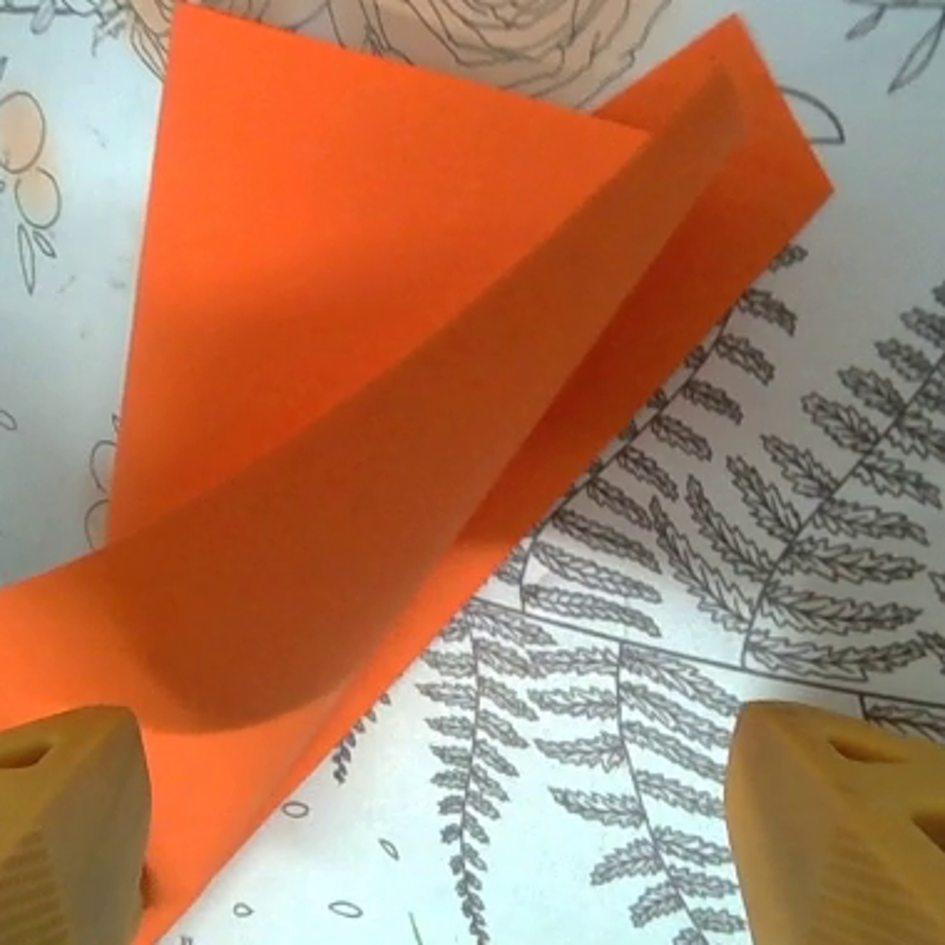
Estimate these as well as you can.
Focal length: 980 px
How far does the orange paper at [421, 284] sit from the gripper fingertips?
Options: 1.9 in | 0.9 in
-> 1.9 in
